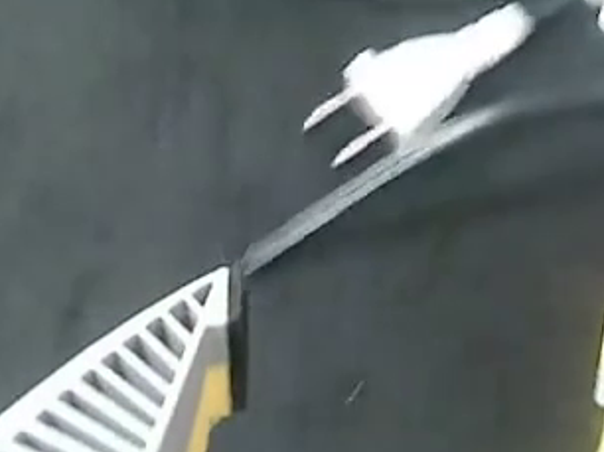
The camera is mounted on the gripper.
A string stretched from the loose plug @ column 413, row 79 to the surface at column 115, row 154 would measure 74 millimeters.
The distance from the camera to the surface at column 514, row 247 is 186 millimeters.
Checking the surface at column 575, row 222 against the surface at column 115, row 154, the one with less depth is the surface at column 575, row 222.
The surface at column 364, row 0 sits 220 millimeters from the camera.
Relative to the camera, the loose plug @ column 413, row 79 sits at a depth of 195 millimeters.
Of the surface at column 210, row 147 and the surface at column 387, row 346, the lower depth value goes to the surface at column 387, row 346.
